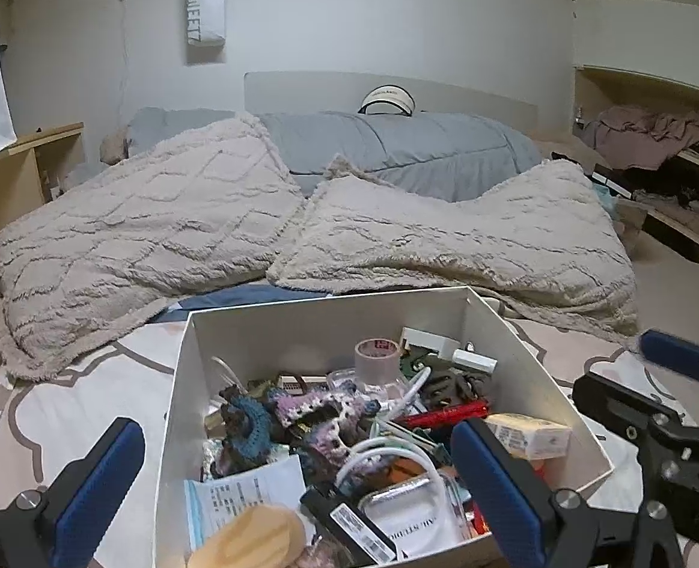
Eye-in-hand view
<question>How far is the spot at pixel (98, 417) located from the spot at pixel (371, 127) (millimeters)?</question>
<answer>872mm</answer>
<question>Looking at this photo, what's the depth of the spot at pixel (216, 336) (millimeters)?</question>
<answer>352mm</answer>
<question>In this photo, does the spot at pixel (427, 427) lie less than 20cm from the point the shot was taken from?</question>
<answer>No</answer>
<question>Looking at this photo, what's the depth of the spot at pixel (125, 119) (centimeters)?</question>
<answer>95.6cm</answer>
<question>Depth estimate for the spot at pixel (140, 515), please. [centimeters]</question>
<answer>23.6cm</answer>
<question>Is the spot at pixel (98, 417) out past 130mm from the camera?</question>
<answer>Yes</answer>
